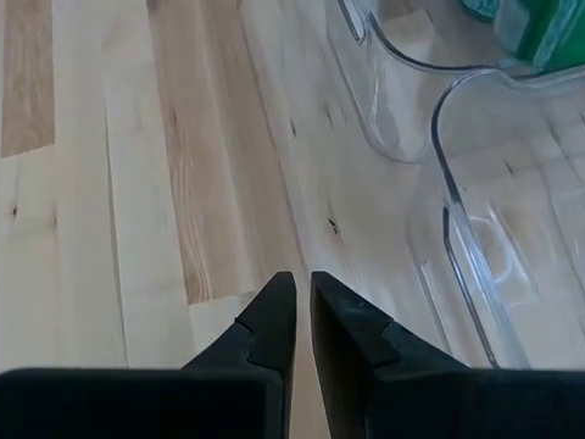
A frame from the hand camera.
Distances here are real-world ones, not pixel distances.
How long would a straight line from point (x=514, y=317) to point (x=218, y=254) be? around 7.0 inches
When you look at this photo, can you tell me which of the two, point (x=529, y=355) or point (x=11, y=98), is positioned farther away from the camera that took it? point (x=11, y=98)
Guess how far point (x=93, y=142) is from the lens. around 11.4 inches
How far are point (x=529, y=355) and point (x=262, y=223) from each other? around 6.6 inches
Distance from camera to point (x=262, y=223): does it exceed 5 inches? Answer yes or no. yes
If I drew a straight line from point (x=93, y=142) to point (x=401, y=284), how long would it be? around 9.6 inches
What's the camera depth reading for point (x=401, y=284)? around 9.5 inches
